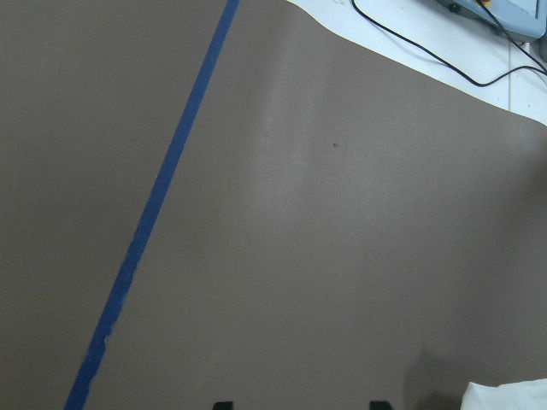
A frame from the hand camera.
pixel (217, 348) depth estimate:
260 millimetres
camera range to pixel (194, 279):
270 millimetres
pixel (438, 315) range from camera:
317 millimetres
pixel (194, 279) / pixel (396, 289) distance:
157 millimetres
dist pixel (226, 96) to pixel (217, 348):
193 millimetres
3D distance between pixel (26, 97) and pixel (238, 82):
155 millimetres
